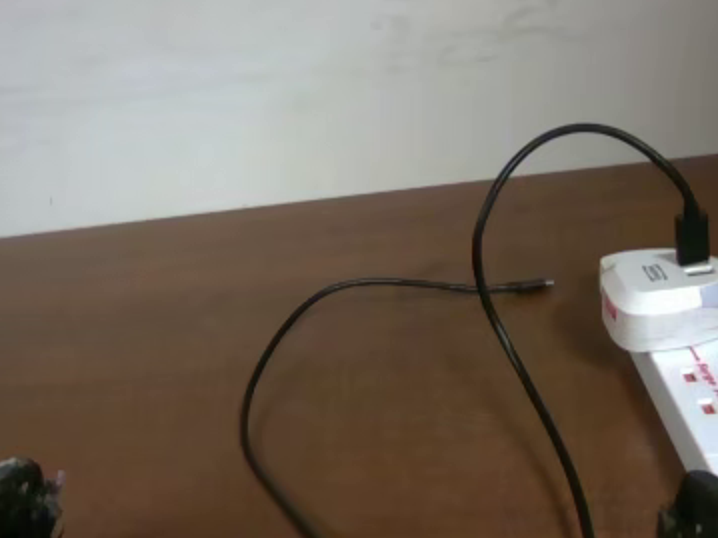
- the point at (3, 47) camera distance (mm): 580
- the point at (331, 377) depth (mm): 397
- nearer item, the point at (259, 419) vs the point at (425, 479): point at (425, 479)
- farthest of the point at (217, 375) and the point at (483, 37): point at (483, 37)
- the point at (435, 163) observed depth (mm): 615
